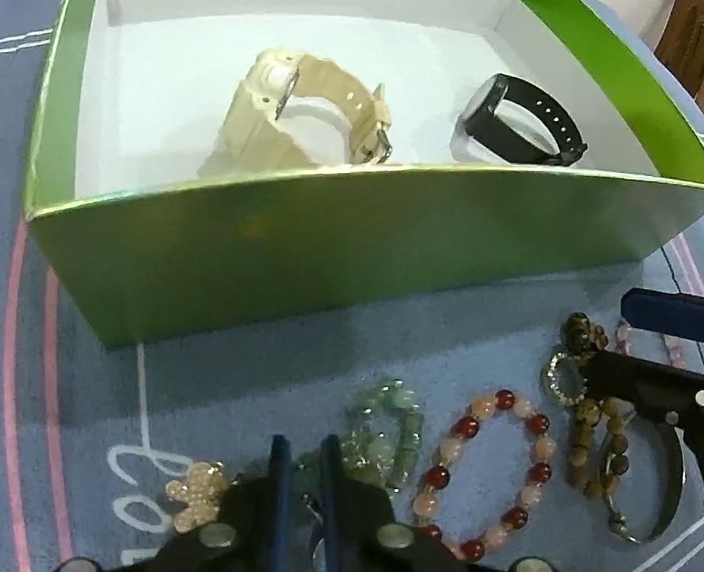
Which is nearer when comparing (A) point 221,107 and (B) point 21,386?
(B) point 21,386

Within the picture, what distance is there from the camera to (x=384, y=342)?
0.508ft

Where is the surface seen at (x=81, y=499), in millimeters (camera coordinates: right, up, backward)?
(-79, -61, -103)

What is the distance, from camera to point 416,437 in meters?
0.142

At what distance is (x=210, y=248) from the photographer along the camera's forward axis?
96 mm

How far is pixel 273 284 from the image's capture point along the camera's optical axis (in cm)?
12.3

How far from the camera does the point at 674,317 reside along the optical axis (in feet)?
0.493

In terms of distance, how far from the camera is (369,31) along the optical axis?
0.808 ft

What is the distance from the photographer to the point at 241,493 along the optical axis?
9.0cm

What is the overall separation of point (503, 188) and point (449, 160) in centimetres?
10.3

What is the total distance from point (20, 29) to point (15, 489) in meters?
0.260

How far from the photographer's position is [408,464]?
0.137 metres

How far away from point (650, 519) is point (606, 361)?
9.0 cm

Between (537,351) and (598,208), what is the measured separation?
0.209 feet

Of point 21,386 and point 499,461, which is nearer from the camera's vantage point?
point 21,386

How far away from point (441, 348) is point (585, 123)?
19.8 cm

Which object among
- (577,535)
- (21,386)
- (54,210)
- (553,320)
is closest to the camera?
(54,210)

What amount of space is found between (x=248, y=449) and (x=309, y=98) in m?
0.157

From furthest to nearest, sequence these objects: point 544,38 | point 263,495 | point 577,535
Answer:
point 544,38 > point 577,535 > point 263,495

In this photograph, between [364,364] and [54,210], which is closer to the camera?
[54,210]

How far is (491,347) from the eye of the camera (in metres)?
0.167

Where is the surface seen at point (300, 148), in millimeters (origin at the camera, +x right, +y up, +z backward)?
(-16, 45, -143)

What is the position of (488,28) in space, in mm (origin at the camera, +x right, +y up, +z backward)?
(106, 195, -290)
